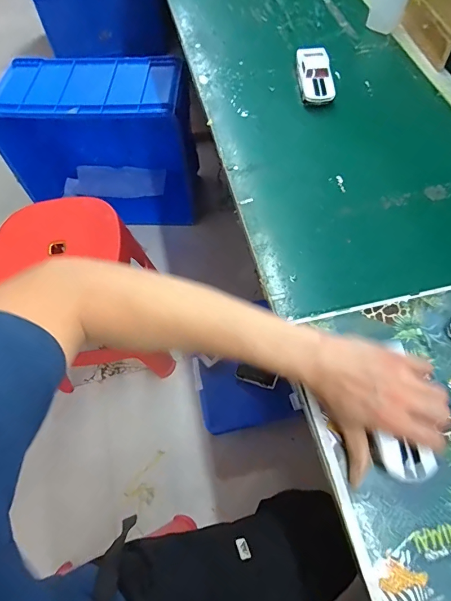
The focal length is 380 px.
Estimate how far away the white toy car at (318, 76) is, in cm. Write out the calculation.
Endpoints: (310, 47), (320, 105)
Actual span ≈ 10.2 cm
Span in the image = √((320 - 310)² + (105 - 47)²) = 59 px
Depth = focal length · actual span / span in the image = 380 · 10.2 / 59 = 65.7 cm
